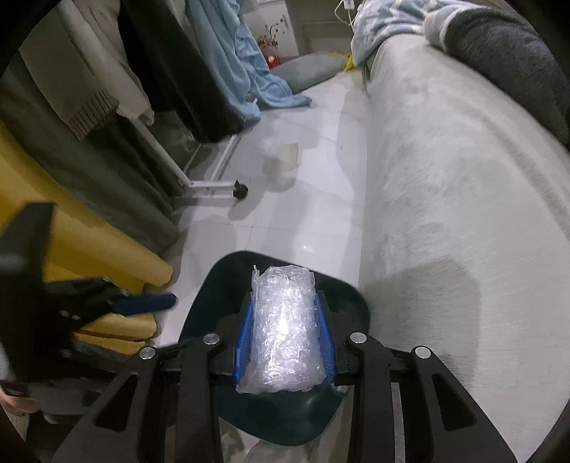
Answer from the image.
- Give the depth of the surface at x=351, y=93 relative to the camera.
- about 33.9 inches
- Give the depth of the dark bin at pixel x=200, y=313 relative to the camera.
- about 11.2 inches
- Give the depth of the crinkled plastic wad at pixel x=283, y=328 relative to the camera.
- about 3.7 inches
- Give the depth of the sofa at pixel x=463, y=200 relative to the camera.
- about 4.2 inches
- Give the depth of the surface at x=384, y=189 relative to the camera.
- about 8.7 inches
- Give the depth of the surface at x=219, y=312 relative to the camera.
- about 12.7 inches
